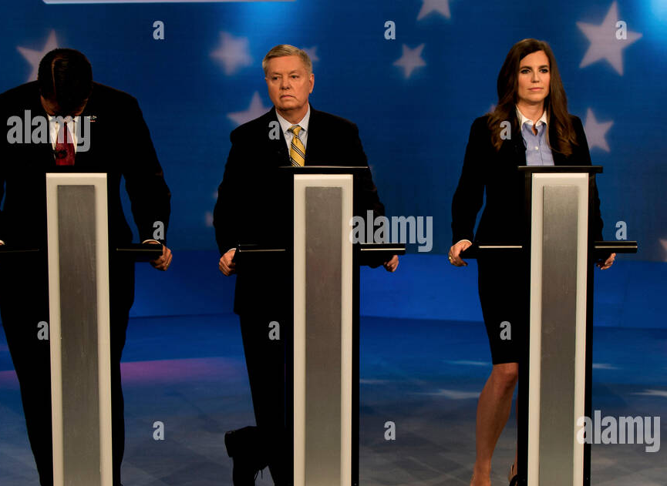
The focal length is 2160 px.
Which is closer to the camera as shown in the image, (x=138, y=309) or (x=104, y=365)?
(x=104, y=365)

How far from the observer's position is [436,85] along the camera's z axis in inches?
578

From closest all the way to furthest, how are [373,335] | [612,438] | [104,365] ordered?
[104,365]
[612,438]
[373,335]

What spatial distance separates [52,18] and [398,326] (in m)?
3.14

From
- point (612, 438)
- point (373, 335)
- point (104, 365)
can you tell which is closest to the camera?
point (104, 365)

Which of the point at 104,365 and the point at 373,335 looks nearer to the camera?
the point at 104,365

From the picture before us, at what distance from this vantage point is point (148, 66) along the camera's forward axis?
587 inches

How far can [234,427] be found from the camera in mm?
9741

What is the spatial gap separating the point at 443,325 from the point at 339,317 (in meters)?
8.62

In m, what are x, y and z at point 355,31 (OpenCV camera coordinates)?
(0.15, -1.43, 14.70)

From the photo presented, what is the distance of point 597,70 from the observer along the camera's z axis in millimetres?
14409

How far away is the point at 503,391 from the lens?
7.27 m

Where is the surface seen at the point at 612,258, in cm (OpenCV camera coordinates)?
(90, 5, 699)

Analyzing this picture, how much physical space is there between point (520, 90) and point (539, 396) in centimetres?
116

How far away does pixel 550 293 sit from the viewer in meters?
6.51

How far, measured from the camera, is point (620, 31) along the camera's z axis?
46.8ft

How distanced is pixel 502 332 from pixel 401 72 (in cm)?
770

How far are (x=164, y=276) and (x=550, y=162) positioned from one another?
8.78 meters

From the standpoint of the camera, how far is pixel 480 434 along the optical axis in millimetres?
7396

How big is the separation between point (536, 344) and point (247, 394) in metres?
4.62

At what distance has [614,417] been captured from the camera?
9.91 m

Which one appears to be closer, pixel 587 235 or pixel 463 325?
pixel 587 235

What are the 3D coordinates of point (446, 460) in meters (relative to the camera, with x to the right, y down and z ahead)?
(0.45, 0.87, 8.61)
